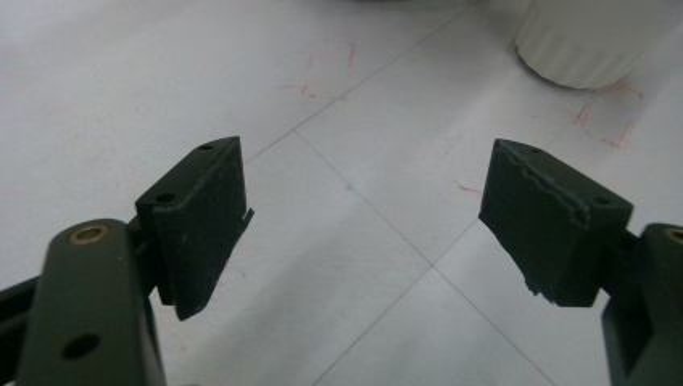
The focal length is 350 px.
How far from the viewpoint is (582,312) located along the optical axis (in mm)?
140

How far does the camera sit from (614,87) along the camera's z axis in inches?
7.53

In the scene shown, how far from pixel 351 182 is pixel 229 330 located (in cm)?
8.0

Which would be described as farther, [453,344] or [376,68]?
[376,68]

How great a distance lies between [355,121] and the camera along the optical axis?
0.178m

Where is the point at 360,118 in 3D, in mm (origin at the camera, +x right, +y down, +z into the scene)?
(9, -38, 179)

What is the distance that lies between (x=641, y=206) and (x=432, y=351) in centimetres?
12.0

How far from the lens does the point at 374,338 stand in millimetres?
133

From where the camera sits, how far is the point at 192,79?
0.187 metres

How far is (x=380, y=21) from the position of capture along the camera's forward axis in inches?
8.30

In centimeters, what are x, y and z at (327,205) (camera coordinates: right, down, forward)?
(-0.6, 0.5, 15.7)

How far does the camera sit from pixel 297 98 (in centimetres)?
18.3

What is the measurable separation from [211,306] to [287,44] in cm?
14.7

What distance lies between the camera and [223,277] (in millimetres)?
142

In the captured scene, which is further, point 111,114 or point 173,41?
point 173,41

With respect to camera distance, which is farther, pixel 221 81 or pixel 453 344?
pixel 221 81

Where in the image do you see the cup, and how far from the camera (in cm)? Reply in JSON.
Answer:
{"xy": [593, 39], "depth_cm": 15.8}

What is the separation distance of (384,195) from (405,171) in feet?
0.055
